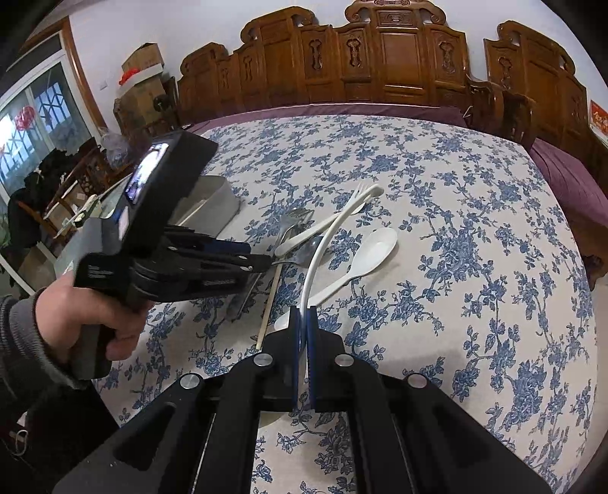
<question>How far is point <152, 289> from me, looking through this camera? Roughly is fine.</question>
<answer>12 cm.</answer>
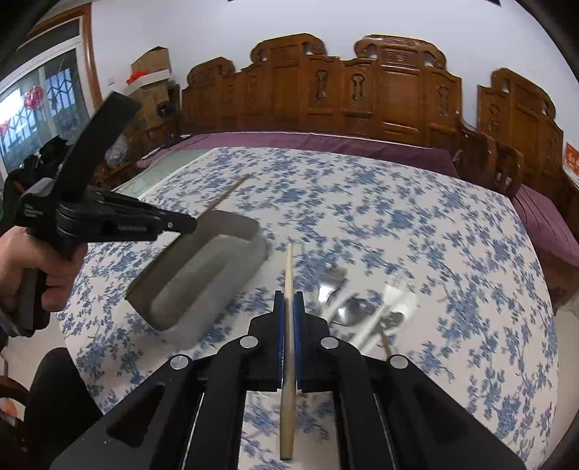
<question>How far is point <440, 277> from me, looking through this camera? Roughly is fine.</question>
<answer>27 cm.</answer>
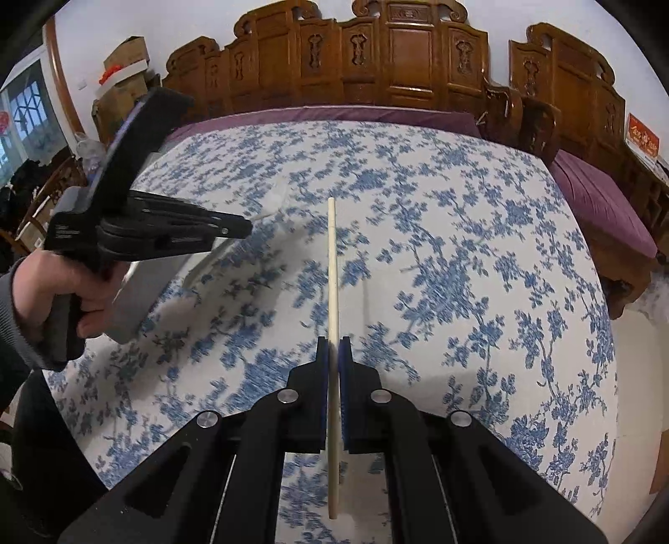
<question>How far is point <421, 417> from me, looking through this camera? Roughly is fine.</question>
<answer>7 cm.</answer>
